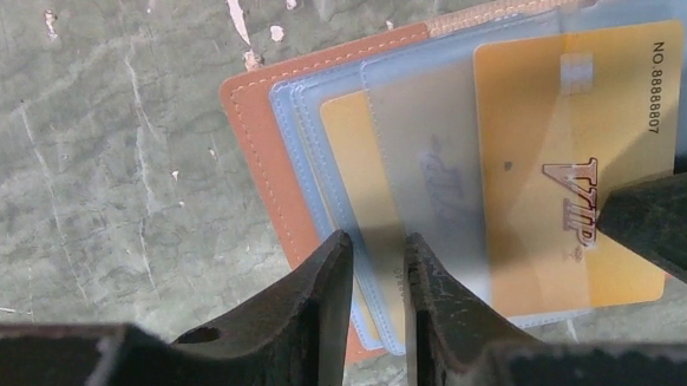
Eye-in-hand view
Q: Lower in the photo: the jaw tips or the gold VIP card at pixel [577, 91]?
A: The jaw tips are lower in the photo.
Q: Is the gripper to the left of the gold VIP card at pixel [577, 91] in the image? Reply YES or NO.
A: YES
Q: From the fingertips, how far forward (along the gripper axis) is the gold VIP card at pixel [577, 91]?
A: 0.027m in the pointing direction.
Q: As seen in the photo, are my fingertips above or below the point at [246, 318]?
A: In the photo, the fingertips are above the point at [246, 318].
